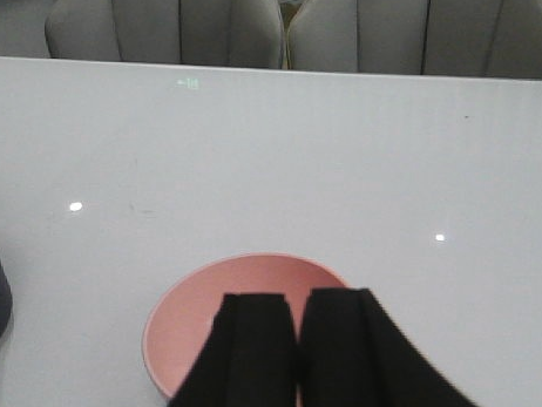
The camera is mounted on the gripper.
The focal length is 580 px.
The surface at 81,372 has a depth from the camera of 41.2 cm.
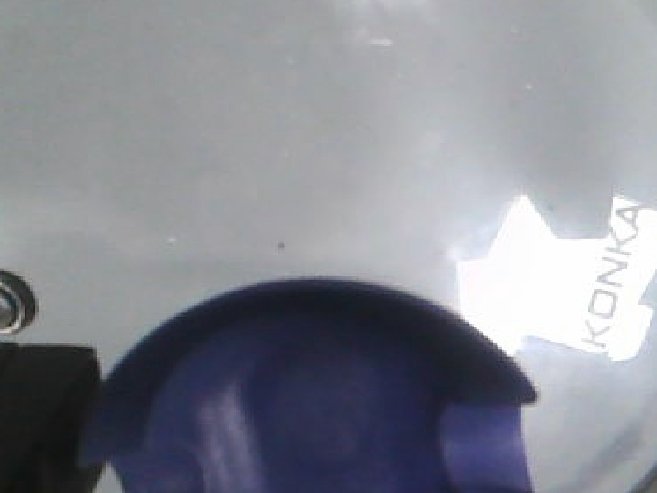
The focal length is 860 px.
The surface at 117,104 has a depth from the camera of 15.3 cm.
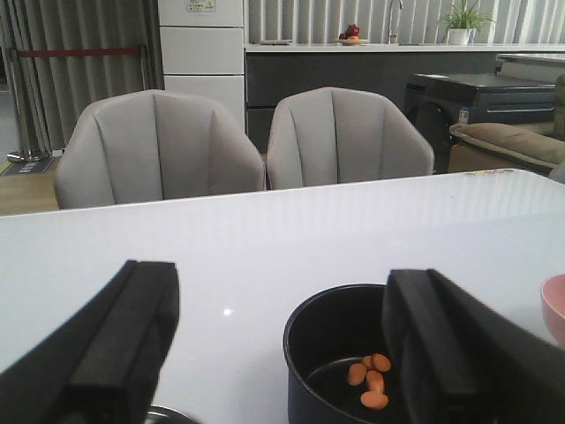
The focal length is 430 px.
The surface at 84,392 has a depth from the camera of 7.0 cm.
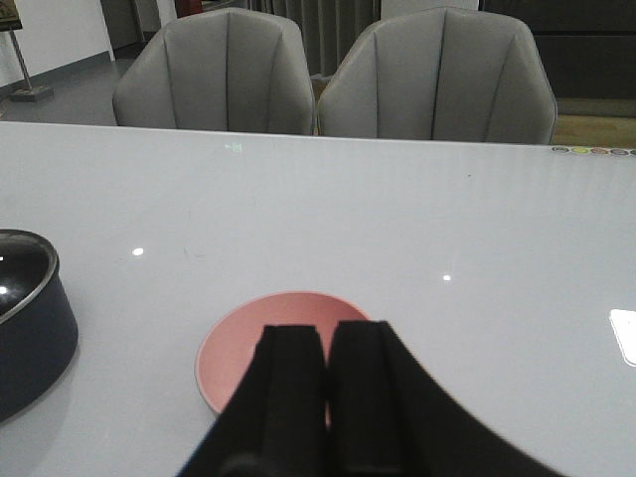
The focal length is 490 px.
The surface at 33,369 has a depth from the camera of 38.0 cm.
